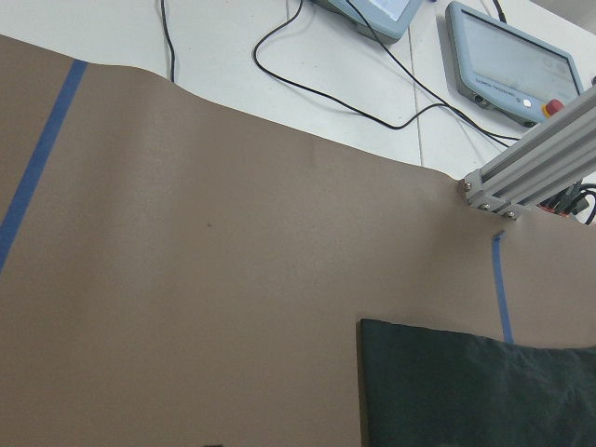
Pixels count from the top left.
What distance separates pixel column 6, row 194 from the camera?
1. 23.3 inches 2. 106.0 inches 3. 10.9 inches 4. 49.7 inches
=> 3
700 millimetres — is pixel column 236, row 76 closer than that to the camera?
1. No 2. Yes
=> 2
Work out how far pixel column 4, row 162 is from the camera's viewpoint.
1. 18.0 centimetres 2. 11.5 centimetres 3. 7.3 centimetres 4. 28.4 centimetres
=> 4
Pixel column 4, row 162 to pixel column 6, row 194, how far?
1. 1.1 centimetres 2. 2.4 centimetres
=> 2
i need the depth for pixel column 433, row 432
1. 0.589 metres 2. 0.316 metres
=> 2
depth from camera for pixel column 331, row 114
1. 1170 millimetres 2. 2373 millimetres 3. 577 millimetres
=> 3
